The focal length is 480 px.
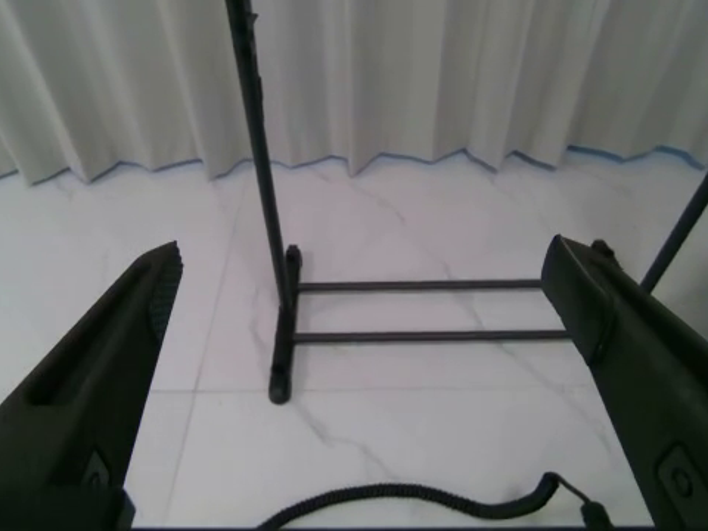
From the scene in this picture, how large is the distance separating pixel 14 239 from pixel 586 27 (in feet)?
5.09

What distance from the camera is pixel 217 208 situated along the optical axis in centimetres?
130.2

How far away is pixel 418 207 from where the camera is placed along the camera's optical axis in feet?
4.29

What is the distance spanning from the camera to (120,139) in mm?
1389

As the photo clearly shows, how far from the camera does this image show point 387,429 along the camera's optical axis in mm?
829

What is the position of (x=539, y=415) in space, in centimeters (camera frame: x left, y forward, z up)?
(-32.6, 85.6, -26.5)

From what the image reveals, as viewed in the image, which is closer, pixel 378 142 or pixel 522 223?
pixel 522 223

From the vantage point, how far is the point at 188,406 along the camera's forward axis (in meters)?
0.86

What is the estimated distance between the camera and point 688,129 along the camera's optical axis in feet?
4.70

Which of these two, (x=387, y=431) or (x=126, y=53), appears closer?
(x=387, y=431)

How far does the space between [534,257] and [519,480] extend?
54.3 centimetres

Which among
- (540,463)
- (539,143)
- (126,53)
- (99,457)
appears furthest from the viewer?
(539,143)

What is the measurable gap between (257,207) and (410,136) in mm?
492

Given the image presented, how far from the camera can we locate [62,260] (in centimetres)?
114.7

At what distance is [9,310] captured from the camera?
1.02m

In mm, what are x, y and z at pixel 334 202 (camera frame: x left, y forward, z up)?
(56, 1324, 174)

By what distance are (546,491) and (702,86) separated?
1.22 m

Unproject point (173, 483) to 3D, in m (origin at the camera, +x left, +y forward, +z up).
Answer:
(0.293, 0.751, -0.354)

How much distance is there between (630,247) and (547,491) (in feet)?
2.31

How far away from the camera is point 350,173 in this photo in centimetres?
139.8

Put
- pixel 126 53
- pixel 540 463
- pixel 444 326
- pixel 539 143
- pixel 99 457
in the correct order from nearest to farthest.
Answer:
1. pixel 99 457
2. pixel 540 463
3. pixel 444 326
4. pixel 126 53
5. pixel 539 143

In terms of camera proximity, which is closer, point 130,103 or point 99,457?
point 99,457

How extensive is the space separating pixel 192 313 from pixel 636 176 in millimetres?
1293
